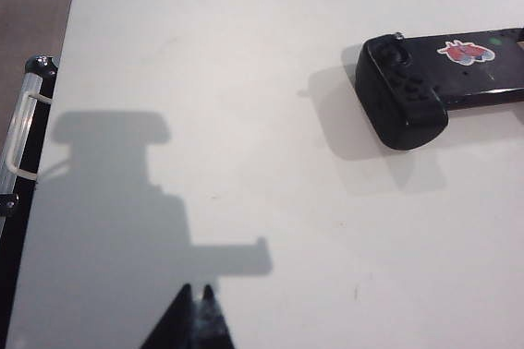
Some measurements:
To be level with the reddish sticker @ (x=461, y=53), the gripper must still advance 31 cm.
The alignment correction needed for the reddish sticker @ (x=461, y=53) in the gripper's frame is 21 cm right and 4 cm down.
